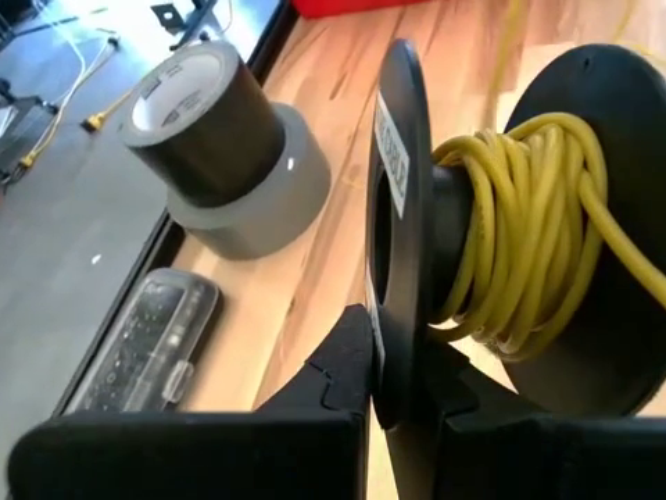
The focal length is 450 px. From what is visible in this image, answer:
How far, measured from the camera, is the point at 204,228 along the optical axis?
13.80 inches

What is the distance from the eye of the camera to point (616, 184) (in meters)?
0.09

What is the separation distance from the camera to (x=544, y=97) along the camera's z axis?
0.12 meters

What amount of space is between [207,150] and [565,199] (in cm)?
26.4

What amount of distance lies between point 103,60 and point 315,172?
335.6 centimetres

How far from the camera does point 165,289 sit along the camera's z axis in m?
0.35

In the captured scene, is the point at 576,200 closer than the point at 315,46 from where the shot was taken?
Yes

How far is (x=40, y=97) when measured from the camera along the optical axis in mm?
3044

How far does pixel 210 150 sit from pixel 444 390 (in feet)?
0.92

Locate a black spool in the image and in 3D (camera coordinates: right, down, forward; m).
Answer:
(654, 167), at (0.057, -0.015, 0.081)

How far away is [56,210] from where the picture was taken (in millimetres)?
2204

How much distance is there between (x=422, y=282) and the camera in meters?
0.07

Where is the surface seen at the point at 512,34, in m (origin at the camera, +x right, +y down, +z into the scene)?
(0.160, -0.192, 0.403)

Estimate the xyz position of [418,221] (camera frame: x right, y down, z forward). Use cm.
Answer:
(1.3, -0.4, 7.0)

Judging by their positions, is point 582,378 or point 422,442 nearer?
point 422,442

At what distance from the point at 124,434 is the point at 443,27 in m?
0.49

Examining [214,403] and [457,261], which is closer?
[457,261]

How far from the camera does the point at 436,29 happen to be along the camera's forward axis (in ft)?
1.48
